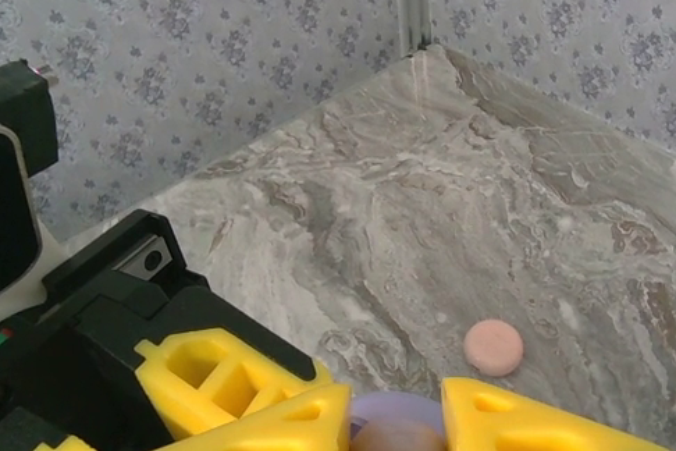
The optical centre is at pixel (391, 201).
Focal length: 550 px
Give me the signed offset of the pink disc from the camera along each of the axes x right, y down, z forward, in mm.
(85, 122, 454)

